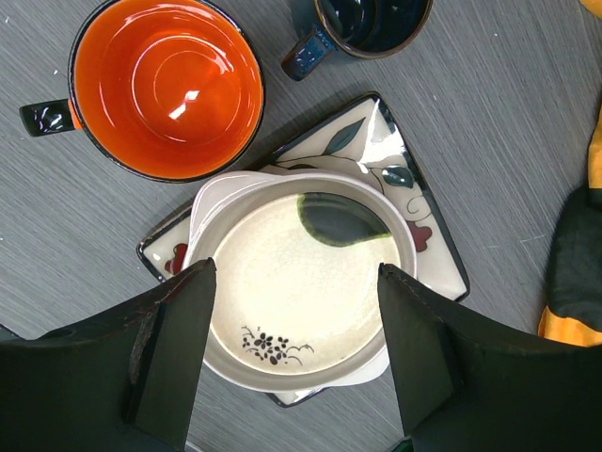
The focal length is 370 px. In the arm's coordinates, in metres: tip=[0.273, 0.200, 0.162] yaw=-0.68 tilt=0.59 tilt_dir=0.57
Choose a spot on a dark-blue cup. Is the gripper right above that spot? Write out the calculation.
Dark-blue cup: at (345, 28)
Going straight down, the gripper lands at: (266, 203)
Error right in the picture ≈ 0.060 m
Error up in the picture ≈ 0.113 m
Picture right, in the arm's axes = (cos(yaw), sin(yaw)) = (cos(-0.68), sin(-0.68)) = (0.778, -0.629)
Picture up, in the arm's axes = (-sin(yaw), cos(yaw)) = (0.629, 0.778)
Move = error right × picture right + error up × picture up = 0.060 × (0.778, -0.629) + 0.113 × (0.629, 0.778) = (0.118, 0.050) m
Goal = tip + move = (0.273, 0.200) + (0.118, 0.050) = (0.391, 0.250) m
Distance to move = √(0.118² + 0.050²) = 0.128 m
Lined up (within 0.02 m)? 0.128 ≥ 0.02, so no
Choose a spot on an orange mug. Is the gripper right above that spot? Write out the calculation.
Orange mug: at (167, 91)
Going straight down, the gripper lands at: (266, 203)
Error right in the picture ≈ -0.059 m
Error up in the picture ≈ 0.072 m
Picture right, in the arm's axes = (cos(yaw), sin(yaw)) = (cos(-0.68), sin(-0.68)) = (0.778, -0.629)
Picture up, in the arm's axes = (-sin(yaw), cos(yaw)) = (0.629, 0.778)
Move = error right × picture right + error up × picture up = -0.059 × (0.778, -0.629) + 0.072 × (0.629, 0.778) = (-0.001, 0.093) m
Goal = tip + move = (0.273, 0.200) + (-0.001, 0.093) = (0.272, 0.293) m
Distance to move = √((-0.001)² + 0.093²) = 0.093 m
Lined up (within 0.02 m)? 0.093 ≥ 0.02, so no
